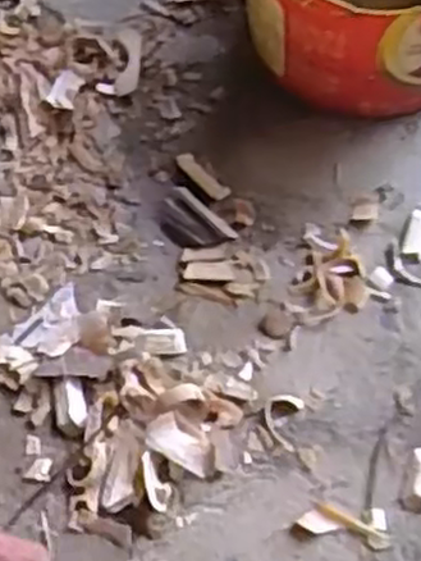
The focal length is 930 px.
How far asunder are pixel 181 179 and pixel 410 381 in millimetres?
161

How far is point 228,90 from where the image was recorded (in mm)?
539

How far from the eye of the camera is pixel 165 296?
0.489 m

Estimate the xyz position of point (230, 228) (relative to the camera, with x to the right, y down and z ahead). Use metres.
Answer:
(0.011, -0.028, 0.503)

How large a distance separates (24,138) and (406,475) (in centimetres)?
27.3

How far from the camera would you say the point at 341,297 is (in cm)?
48.3

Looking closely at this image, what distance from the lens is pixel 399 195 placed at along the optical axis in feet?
1.657

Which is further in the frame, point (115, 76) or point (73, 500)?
point (115, 76)

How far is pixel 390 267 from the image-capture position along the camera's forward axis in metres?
0.490

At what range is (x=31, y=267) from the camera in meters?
0.497

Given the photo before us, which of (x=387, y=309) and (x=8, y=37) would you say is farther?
(x=8, y=37)

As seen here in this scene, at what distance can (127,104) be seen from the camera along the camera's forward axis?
535 millimetres

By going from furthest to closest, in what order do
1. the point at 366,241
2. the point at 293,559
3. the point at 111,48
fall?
1. the point at 111,48
2. the point at 366,241
3. the point at 293,559

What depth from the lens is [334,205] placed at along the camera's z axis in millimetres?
504

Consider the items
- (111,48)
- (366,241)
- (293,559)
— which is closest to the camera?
(293,559)

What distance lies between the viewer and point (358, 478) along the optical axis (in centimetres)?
45.3

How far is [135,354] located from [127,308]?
0.091 feet

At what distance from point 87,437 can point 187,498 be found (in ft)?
0.180

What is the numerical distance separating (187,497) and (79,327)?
0.323 ft

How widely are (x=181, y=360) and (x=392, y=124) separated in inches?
7.03

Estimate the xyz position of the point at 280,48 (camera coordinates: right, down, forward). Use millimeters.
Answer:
(39, -129, 507)

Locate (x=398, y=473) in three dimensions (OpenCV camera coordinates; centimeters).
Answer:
(8.8, 8.9, 45.2)
